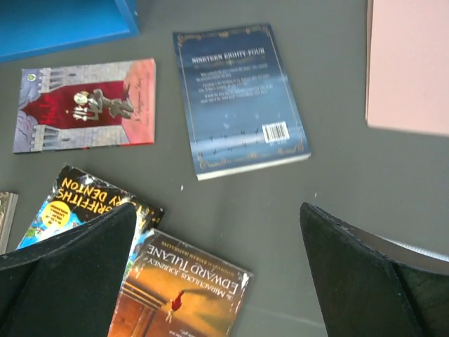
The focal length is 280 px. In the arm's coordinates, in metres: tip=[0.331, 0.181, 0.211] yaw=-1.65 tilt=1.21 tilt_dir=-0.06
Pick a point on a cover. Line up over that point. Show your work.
Cover: at (77, 107)
Spot straight below the gripper: (230, 241)
Error right in the image: about -0.214 m
Error up in the image: about 0.185 m
Image right, in the arm's axes = (cos(yaw), sin(yaw)) = (cos(-1.65), sin(-1.65)) = (-0.079, -0.997)
Image up, in the arm's axes = (-sin(yaw), cos(yaw)) = (0.997, -0.079)
Move = error right * image right + error up * image up = -0.214 * (-0.079, -0.997) + 0.185 * (0.997, -0.079) = (0.201, 0.199) m
Goal = tip + move = (0.331, 0.181) + (0.201, 0.199) = (0.532, 0.380) m
Distance to move = sqrt(0.201^2 + 0.199^2) = 0.283 m
Lined up to begin with (within 0.02 m)? 0.283 >= 0.02, so no
